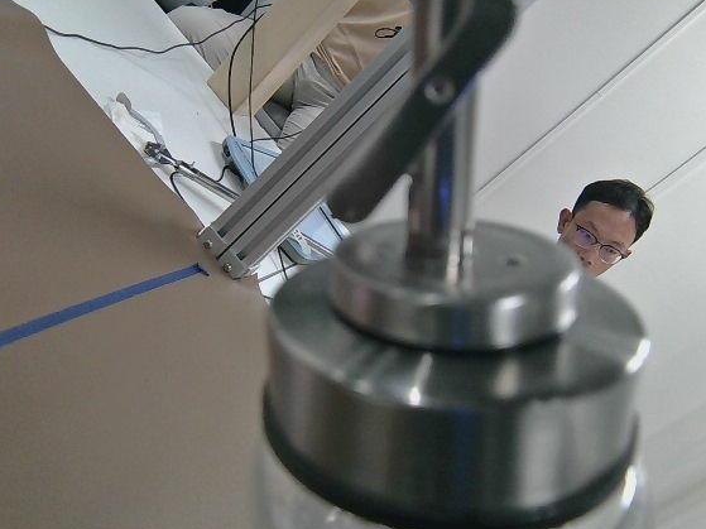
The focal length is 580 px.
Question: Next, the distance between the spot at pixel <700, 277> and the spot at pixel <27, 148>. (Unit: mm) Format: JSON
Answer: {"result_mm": 2368}

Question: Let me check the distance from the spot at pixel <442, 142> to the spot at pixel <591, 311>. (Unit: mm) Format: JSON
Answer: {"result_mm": 95}

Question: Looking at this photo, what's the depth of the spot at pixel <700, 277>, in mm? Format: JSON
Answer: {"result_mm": 2233}

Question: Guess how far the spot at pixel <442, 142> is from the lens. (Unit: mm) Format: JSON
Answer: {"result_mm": 179}

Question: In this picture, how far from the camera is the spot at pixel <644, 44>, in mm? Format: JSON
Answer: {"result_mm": 2143}

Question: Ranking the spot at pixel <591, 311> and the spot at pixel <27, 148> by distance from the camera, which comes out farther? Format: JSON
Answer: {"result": "spot at pixel <27, 148>"}

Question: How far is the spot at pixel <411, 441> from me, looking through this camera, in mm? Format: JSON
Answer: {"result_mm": 165}

